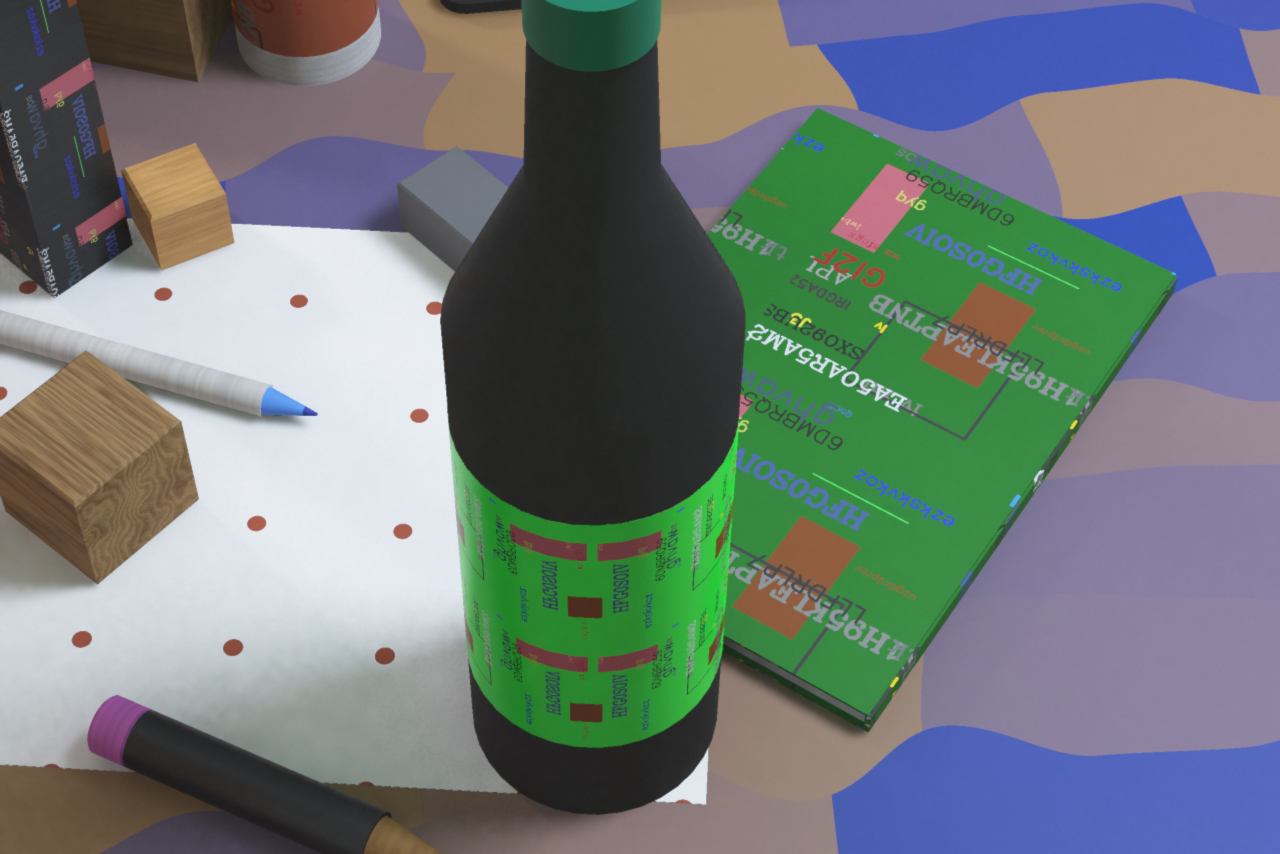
- width of the cube seen at x=178, y=206 in scene: 3.5 cm
- more distant of the book seen at x=898, y=397 / the bottle seen at x=593, y=433: The book
- the cube seen at x=178, y=206 depth value: 83.0 cm
- distance the block seen at x=93, y=466 to the cube seen at x=178, y=206: 12.6 cm
